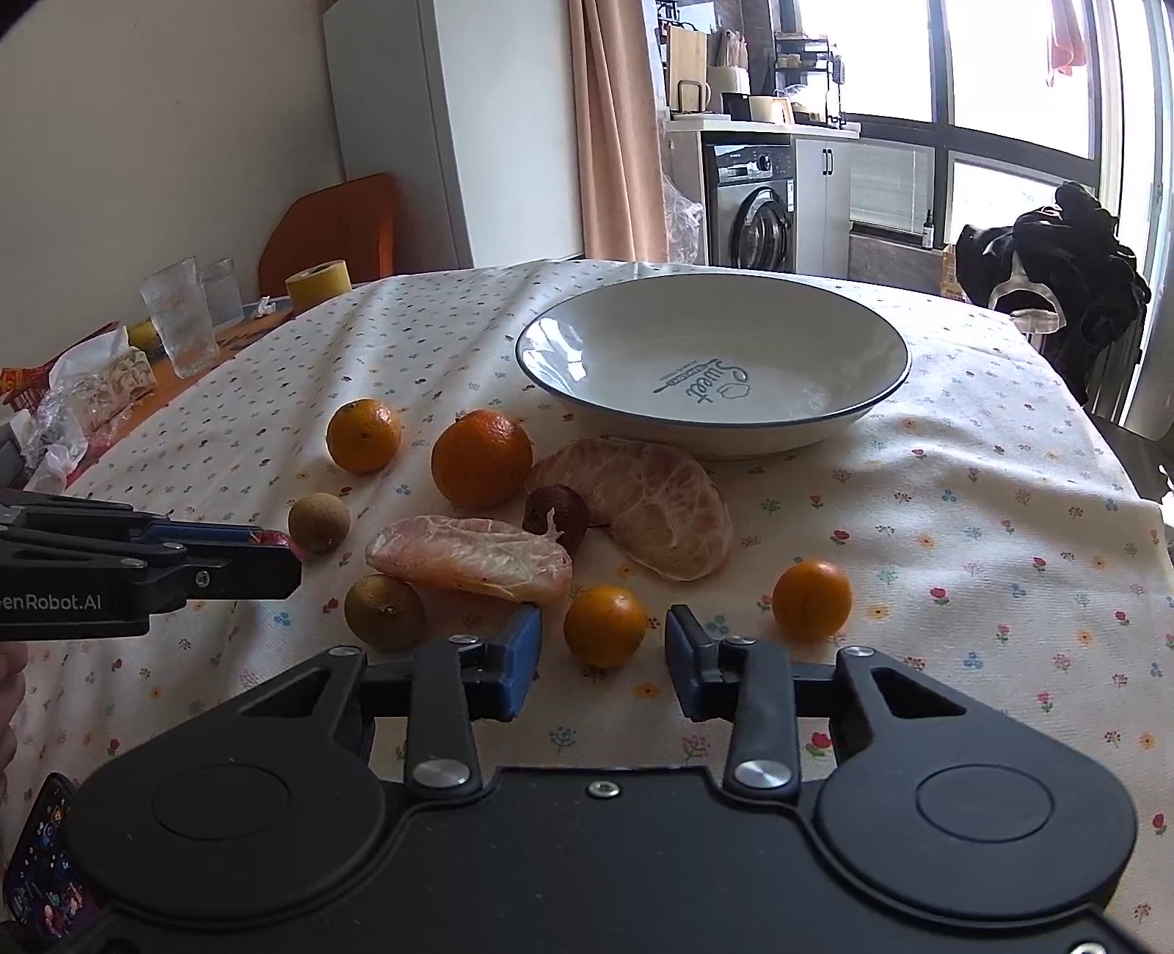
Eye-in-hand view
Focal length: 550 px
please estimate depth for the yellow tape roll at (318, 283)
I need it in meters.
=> Roughly 0.564 meters.
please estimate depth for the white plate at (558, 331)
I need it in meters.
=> Roughly 0.320 meters.
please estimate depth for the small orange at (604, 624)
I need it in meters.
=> Roughly 0.158 meters.
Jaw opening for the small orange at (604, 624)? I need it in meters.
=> It's about 0.025 meters across.
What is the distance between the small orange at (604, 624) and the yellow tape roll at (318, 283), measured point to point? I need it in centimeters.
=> About 60.2 centimeters.
